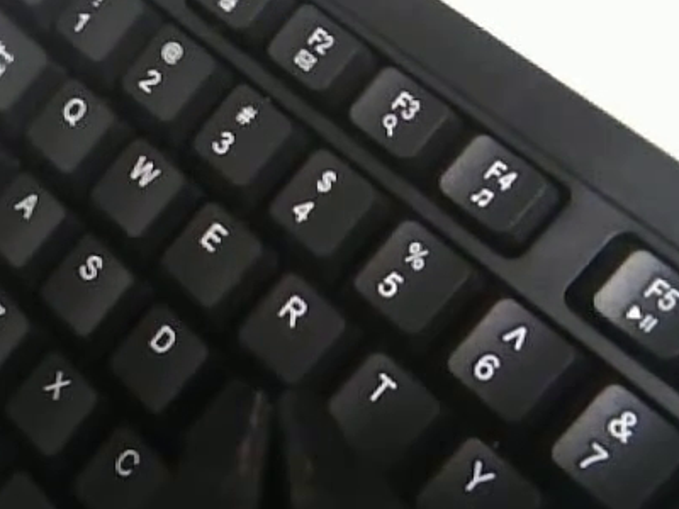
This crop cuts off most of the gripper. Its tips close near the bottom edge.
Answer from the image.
**Question:** How much more forward travel do the fingers need to be level with the keyboard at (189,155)?
**Answer:** The keyboard: 4.7 cm.

**Question:** What would it take, sideways and vertically, for the arm to point at the keyboard?
**Answer:** Move 1.4 cm left and 3.8 cm up.

